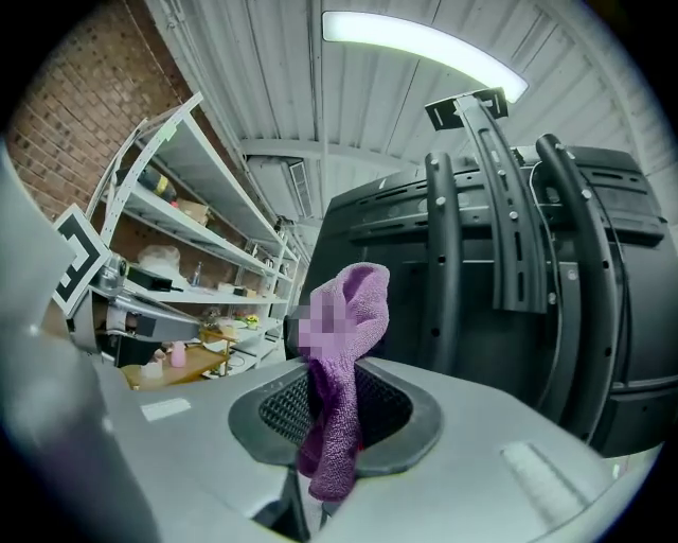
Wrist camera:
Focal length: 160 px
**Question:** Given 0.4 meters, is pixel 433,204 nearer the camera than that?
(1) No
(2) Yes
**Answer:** 2

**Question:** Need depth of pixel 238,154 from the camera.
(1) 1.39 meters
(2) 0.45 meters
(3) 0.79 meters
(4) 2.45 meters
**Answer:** 1

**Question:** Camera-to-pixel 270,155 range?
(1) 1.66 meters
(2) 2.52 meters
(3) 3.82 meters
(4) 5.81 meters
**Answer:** 1

